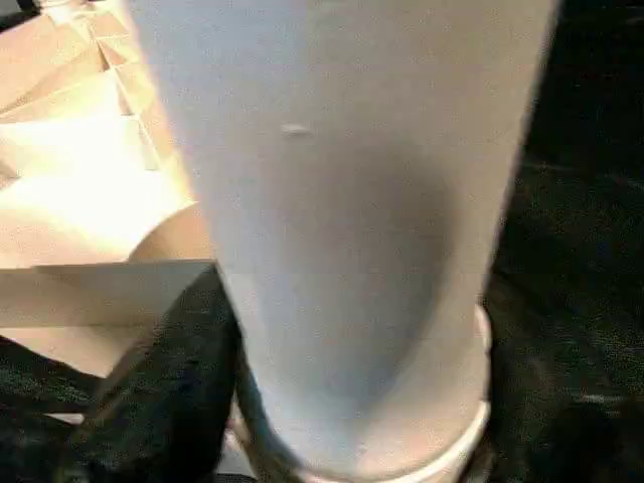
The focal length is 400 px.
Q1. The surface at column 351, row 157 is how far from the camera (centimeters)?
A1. It's roughly 4.1 centimeters from the lens.

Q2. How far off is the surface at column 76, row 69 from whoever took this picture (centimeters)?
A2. Estimated at 43.9 centimeters.

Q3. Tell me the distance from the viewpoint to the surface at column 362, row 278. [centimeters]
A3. It's roughly 5.0 centimeters from the lens.

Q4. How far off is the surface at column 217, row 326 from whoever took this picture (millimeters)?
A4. Close to 76 millimeters.

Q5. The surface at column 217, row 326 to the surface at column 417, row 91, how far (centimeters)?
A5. About 5.7 centimeters.

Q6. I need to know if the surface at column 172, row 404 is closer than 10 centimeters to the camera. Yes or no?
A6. yes

